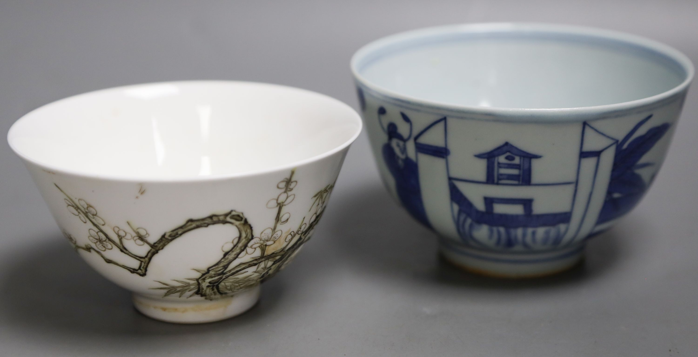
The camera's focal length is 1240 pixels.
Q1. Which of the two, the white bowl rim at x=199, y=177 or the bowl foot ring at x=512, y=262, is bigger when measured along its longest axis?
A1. The white bowl rim

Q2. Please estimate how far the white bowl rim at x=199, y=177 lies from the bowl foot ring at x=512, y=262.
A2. 5.1 inches

